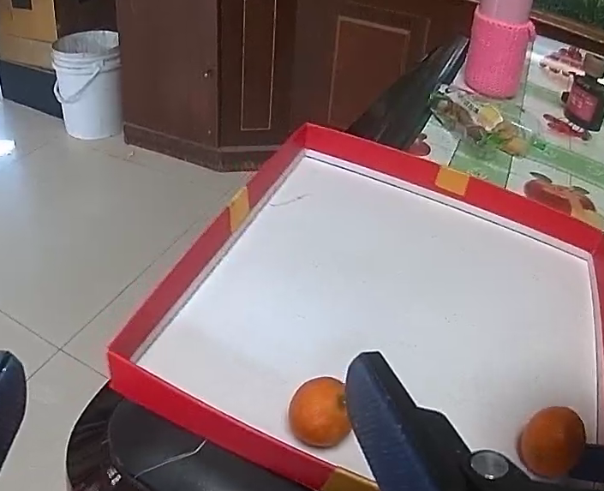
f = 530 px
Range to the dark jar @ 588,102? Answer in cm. About 58.7 cm.
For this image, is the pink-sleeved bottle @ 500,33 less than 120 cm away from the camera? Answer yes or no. yes
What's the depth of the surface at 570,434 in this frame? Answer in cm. Around 21.9 cm.
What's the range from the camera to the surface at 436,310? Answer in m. About 0.311 m from the camera.
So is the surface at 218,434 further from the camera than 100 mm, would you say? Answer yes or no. yes
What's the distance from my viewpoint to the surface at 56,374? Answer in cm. It's about 106.6 cm away.
